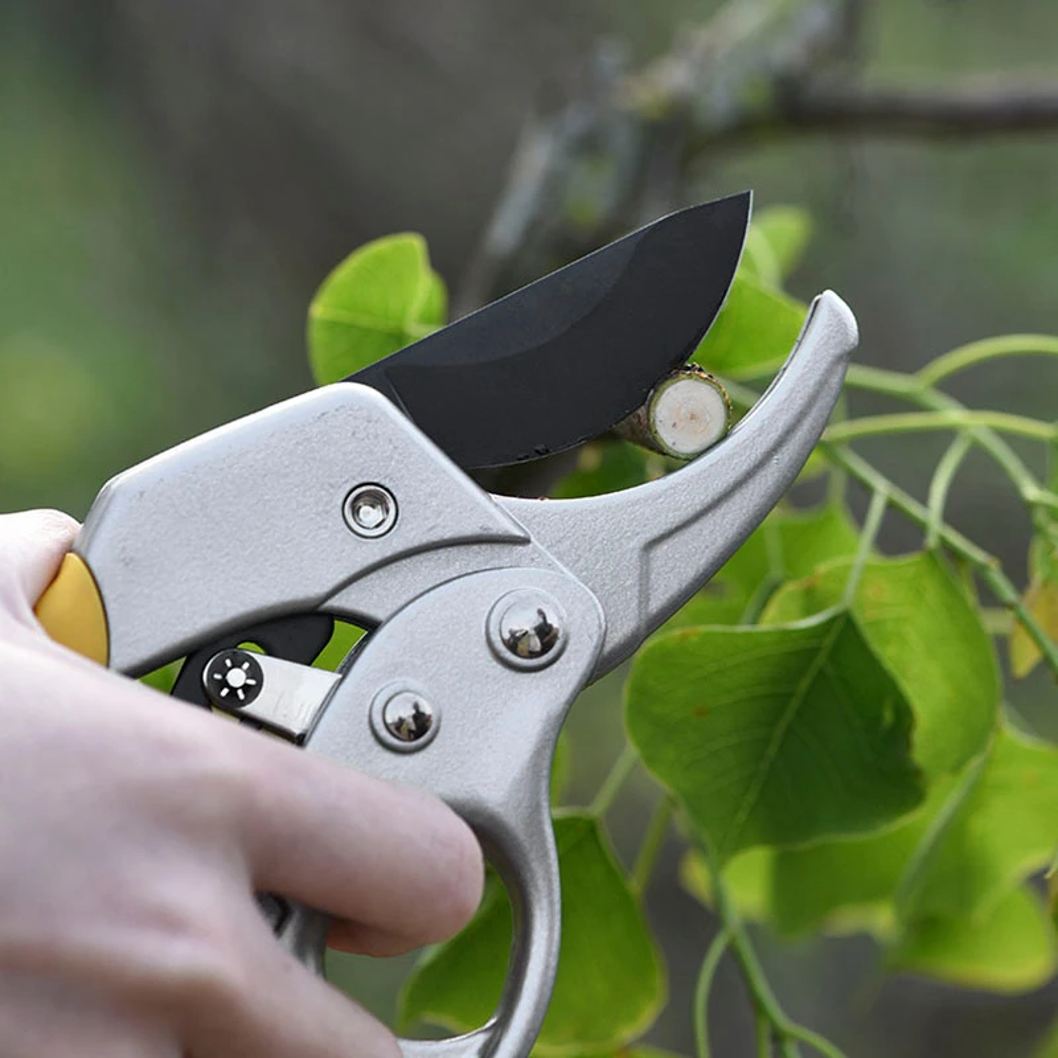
closest to lens, the yellow handle grip at [76, 611] or the green leaf at [774, 732] - The yellow handle grip
farther one between the bolt screw at [527, 628] and the spot at pixel [968, 718] - The spot at pixel [968, 718]
range the green leaf at [774, 732] to the black curved blade at [570, 343] - 8.9 cm
the black curved blade at [570, 343] distance from lens - 35.0 cm
the spot at pixel [4, 778] camera depth - 29.2 cm
the spot at pixel [671, 734] camera distance - 39.6 cm
the spot at pixel [425, 728] range from camera - 32.6 cm
